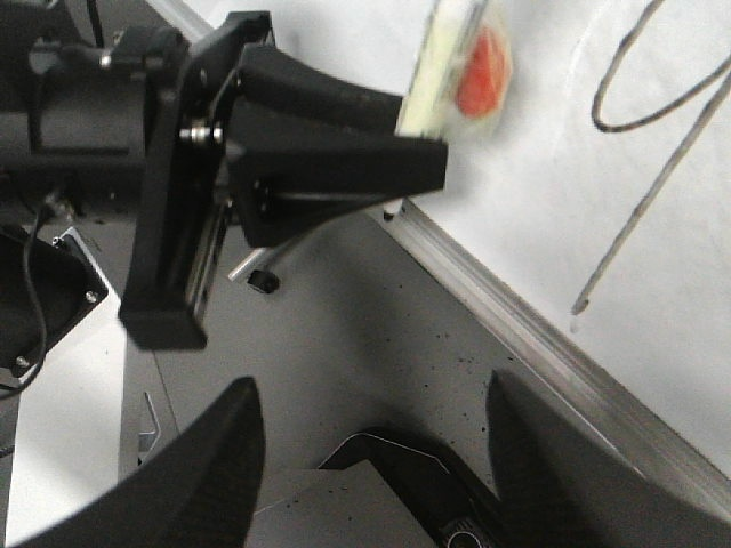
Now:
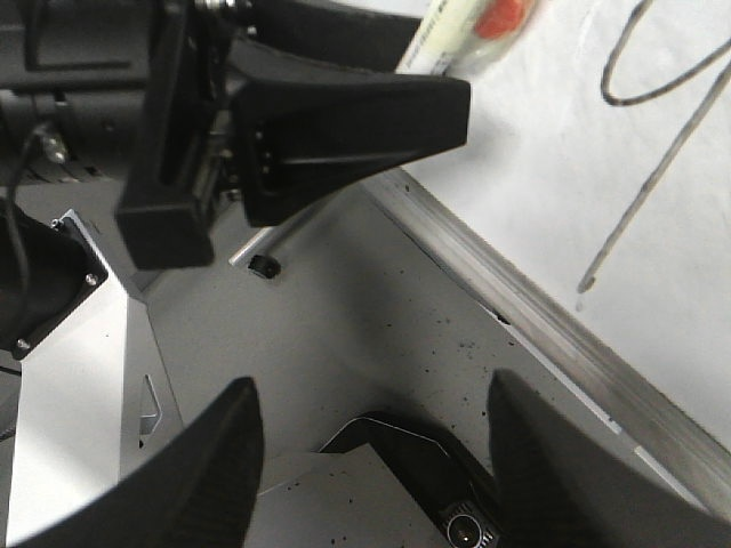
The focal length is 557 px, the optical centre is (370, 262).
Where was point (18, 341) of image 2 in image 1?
[18, 359]
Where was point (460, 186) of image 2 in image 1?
[455, 209]
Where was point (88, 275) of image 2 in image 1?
[88, 293]
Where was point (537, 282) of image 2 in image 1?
[532, 303]
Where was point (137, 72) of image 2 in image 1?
moved
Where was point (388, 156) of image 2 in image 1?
moved
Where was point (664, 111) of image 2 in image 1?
[653, 138]
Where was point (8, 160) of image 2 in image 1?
moved
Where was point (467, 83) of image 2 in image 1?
moved
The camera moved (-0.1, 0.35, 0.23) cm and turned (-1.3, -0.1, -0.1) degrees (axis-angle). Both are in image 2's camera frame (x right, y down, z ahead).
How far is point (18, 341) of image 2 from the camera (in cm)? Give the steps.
Same point in image 1: (18, 359)
Lens distortion: small
Without the rotation = (18, 359) rotated by (1.3, 0.1, 0.1) degrees = (20, 345)
Parallax in y = 345 - 341 = 4 px, too small to triangulate
Depth: about 35.6 cm
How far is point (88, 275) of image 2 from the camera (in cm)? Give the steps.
Same point in image 1: (88, 293)
Lens distortion: small
Without the rotation = (88, 293) rotated by (1.3, 0.1, 0.1) degrees = (89, 280)
Parallax in y = 280 - 275 = 5 px, too small to triangulate
Depth: about 37.5 cm
